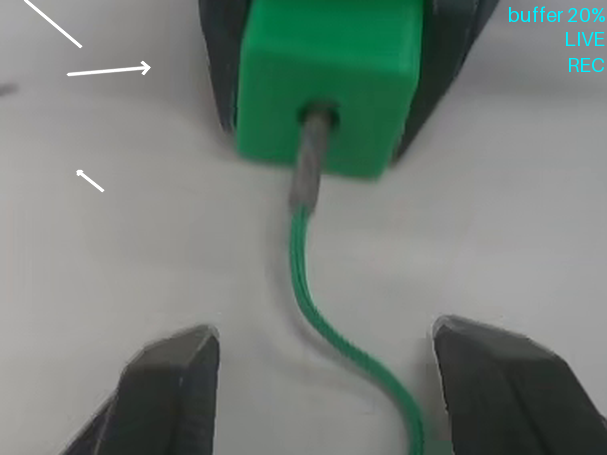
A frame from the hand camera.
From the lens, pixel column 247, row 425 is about 9.6 cm away.
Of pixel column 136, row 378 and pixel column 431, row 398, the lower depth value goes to pixel column 136, row 378.
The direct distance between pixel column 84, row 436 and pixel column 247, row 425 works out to 3.4 cm.
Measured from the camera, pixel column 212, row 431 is 8.2 cm away.
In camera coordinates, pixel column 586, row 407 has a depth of 6.7 cm.
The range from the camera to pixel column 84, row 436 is 6.7 cm.
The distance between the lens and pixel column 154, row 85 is 13.1 cm.
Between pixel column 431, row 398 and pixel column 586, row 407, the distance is 3.6 cm.
